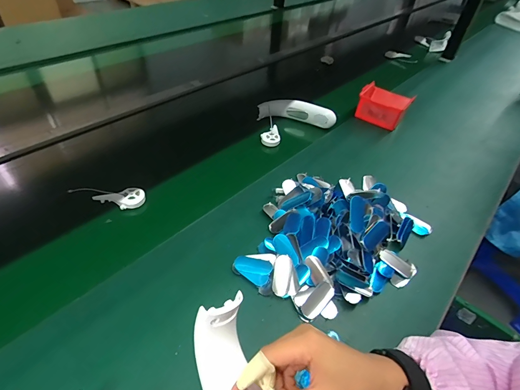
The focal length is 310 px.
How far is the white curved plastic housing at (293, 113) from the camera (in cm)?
80.8
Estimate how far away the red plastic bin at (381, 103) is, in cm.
85.0
